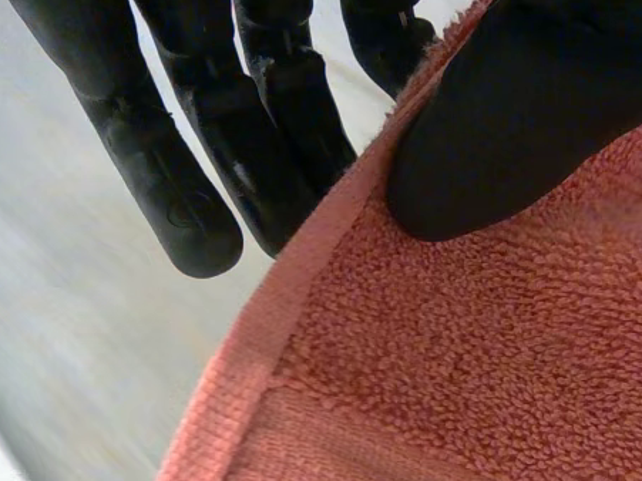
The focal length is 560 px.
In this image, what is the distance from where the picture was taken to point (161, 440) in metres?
0.562

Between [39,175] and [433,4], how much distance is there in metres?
0.522

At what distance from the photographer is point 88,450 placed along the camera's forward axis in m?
0.577

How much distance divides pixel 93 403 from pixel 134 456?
0.248 feet

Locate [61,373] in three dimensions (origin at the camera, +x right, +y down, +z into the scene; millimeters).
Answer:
(-281, 145, 615)

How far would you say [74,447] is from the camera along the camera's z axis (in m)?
0.581

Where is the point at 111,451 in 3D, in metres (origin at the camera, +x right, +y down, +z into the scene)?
(-0.213, 0.216, 0.570)

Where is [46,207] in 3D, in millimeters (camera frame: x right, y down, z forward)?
(-334, -40, 701)

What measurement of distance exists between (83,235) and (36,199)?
91 mm

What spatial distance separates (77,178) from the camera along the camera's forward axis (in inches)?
27.72

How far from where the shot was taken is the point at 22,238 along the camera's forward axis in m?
0.693

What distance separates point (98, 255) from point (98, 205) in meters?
0.065

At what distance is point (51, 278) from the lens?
662 mm

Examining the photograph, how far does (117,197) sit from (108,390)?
22.7 centimetres

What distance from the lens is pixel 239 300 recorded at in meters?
0.593

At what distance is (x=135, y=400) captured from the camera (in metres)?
0.583

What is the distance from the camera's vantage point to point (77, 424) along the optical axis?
0.589 meters
